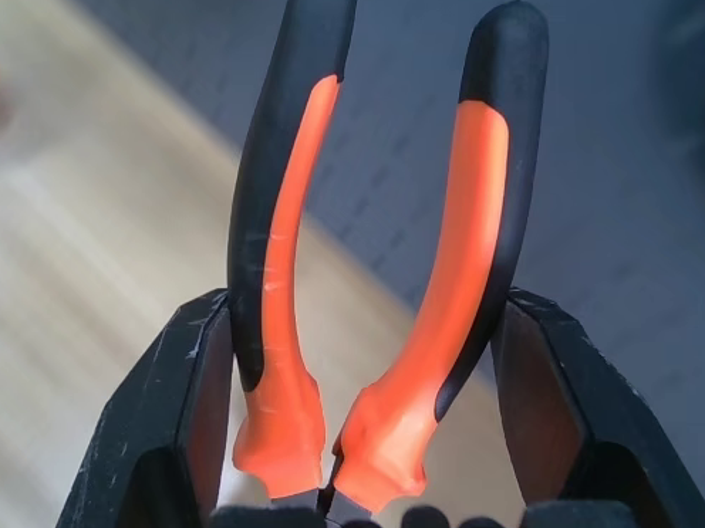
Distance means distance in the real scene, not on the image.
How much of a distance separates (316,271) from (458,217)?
0.640 ft

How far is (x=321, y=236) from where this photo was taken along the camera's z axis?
0.306 m

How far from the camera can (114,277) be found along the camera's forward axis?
0.839 feet

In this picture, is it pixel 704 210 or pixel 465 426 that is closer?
pixel 704 210

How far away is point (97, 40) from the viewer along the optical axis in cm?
32.4

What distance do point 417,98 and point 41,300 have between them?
18.2 centimetres

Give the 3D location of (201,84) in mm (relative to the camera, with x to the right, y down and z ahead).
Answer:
(-80, -96, 295)

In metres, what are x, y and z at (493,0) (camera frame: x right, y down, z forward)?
(0.046, -0.085, 0.186)

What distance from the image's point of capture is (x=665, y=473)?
7.3 centimetres

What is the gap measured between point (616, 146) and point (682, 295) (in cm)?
6.1

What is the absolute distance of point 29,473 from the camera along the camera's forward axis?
205 millimetres

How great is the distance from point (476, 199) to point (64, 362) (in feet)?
0.655

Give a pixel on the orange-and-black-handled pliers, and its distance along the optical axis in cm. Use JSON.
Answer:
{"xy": [461, 249], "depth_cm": 10.5}

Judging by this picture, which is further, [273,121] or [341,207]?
[341,207]

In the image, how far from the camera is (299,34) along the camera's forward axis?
9.1 centimetres

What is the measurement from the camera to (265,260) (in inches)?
3.93

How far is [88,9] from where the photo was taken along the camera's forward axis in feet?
1.039

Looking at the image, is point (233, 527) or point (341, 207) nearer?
point (233, 527)
